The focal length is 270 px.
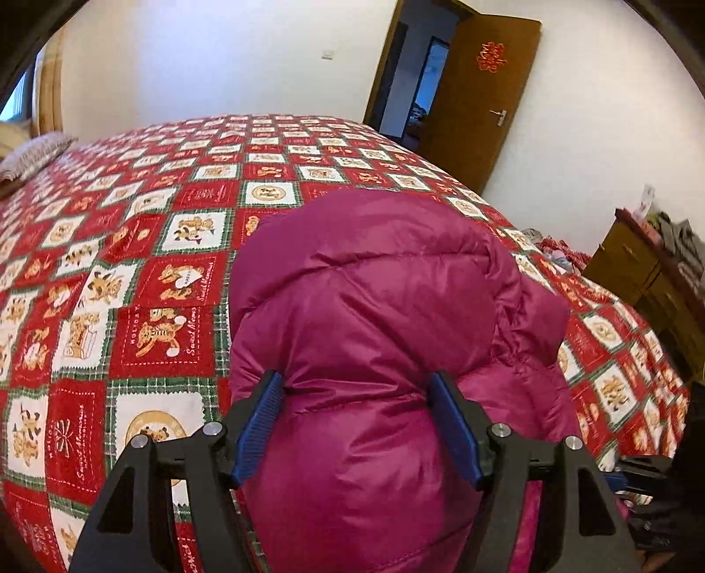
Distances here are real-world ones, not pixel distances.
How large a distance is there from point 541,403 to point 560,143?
1.76 metres

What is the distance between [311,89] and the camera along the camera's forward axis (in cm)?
144.0

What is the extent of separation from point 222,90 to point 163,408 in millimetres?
1912

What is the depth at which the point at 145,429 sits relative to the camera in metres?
0.11

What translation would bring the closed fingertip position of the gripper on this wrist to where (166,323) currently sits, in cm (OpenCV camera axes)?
(-13.8, -1.8, 3.5)

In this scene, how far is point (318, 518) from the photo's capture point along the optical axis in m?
0.07

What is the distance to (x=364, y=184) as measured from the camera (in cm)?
43.1

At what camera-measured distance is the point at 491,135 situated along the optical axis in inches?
56.32

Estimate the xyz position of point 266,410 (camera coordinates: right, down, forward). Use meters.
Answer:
(-0.031, 0.039, 0.087)

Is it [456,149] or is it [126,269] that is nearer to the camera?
[126,269]

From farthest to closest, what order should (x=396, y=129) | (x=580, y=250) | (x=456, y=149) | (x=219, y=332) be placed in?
(x=396, y=129) → (x=456, y=149) → (x=580, y=250) → (x=219, y=332)

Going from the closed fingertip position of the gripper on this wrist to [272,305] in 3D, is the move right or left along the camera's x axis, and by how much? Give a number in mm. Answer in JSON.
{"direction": "left", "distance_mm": 34}

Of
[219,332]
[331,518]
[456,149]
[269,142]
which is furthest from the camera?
[456,149]

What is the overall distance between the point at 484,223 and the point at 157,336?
1.612 ft

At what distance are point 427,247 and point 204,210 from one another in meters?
0.29

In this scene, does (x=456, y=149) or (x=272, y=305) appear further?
(x=456, y=149)

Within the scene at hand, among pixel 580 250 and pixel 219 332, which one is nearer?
pixel 219 332

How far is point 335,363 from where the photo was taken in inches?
3.80

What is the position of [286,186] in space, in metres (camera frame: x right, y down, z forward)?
(-0.099, -0.170, 0.368)

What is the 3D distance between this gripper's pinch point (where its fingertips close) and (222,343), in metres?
0.10

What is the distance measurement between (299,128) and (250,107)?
111.4 cm

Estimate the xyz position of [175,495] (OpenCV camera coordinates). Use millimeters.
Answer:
(-90, 98, 87)

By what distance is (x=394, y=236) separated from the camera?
11.5cm

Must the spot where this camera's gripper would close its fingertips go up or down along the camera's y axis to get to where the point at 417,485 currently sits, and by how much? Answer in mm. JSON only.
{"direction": "down", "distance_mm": 29}

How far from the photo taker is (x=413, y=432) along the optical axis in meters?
0.09

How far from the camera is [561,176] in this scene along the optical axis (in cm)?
111.0

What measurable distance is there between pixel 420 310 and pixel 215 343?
0.457 feet
